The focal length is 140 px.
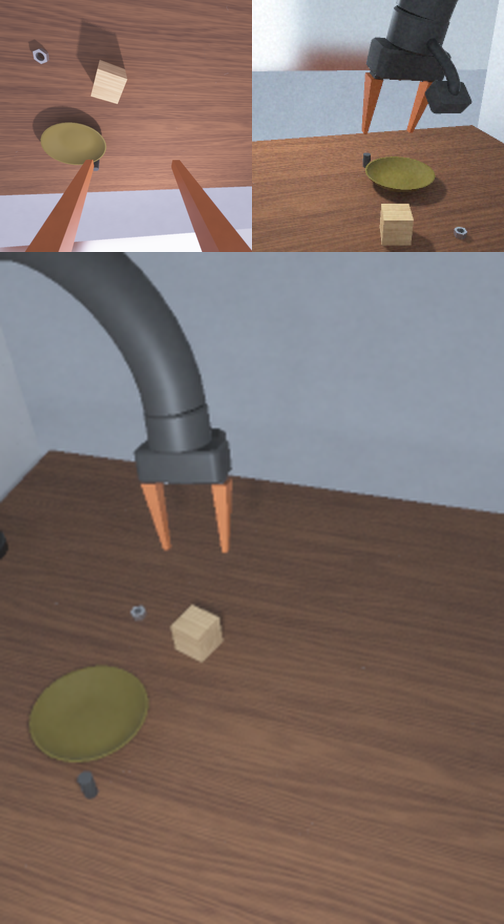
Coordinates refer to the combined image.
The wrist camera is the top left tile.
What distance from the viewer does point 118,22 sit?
0.21m

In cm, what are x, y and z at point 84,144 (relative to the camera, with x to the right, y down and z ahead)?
(-10.9, 4.8, 36.3)

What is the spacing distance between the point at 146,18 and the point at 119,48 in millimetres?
58

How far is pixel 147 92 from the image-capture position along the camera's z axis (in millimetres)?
285

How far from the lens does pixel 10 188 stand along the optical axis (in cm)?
48.2

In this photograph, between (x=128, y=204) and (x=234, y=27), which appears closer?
(x=234, y=27)

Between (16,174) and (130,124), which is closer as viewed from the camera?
(130,124)

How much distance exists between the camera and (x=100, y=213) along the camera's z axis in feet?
7.82

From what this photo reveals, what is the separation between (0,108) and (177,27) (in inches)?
14.32

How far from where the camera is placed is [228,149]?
1.418 feet

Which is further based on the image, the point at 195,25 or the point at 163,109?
the point at 163,109

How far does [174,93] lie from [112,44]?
156 millimetres

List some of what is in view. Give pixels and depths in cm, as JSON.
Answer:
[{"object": "block", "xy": [109, 82], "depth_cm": 21.7}, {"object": "bowl", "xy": [73, 143], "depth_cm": 35.8}, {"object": "cap", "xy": [96, 165], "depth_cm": 39.2}, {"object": "nut", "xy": [38, 58], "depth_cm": 22.5}]

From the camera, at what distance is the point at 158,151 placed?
414 mm

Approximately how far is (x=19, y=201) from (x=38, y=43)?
7.868 ft

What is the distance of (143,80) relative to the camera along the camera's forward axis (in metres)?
0.27

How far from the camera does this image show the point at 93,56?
0.23 meters

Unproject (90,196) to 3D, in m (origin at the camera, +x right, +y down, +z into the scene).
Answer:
(-0.489, 0.988, 1.938)
